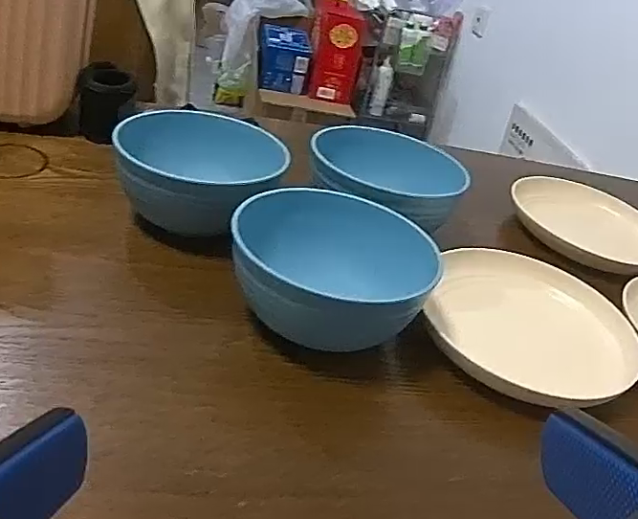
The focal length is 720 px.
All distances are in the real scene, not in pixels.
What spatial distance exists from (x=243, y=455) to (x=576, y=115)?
142.8cm

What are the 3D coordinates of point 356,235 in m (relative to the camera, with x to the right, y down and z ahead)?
(0.030, -0.019, 0.571)

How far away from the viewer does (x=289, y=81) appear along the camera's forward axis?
225.8cm

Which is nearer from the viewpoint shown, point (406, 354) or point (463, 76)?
point (406, 354)

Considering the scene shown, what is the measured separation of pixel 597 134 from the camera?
1.509 m

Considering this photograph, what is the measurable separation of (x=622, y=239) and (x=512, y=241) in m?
0.176

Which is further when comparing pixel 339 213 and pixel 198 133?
pixel 198 133

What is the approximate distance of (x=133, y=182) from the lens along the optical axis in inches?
21.47

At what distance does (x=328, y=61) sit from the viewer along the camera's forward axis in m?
2.187

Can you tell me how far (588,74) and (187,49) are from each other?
102.1 centimetres

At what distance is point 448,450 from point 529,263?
0.258m

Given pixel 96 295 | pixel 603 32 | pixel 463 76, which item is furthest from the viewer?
pixel 463 76

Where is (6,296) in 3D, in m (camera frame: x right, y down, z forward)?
(-0.227, 0.028, 0.485)

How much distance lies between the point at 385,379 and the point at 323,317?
102 millimetres

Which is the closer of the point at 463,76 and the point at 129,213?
the point at 129,213

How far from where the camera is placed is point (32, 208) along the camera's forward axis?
1.956ft

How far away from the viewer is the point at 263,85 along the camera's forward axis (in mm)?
2245

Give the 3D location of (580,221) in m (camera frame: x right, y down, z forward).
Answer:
(0.325, -0.046, 0.852)

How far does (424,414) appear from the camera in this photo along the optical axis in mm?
496

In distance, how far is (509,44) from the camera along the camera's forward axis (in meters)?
1.954

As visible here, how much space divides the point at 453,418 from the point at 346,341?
0.346 feet

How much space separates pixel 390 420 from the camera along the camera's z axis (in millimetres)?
482

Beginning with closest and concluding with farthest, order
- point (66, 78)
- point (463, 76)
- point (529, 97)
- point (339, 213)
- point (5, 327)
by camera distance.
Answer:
1. point (5, 327)
2. point (339, 213)
3. point (66, 78)
4. point (529, 97)
5. point (463, 76)
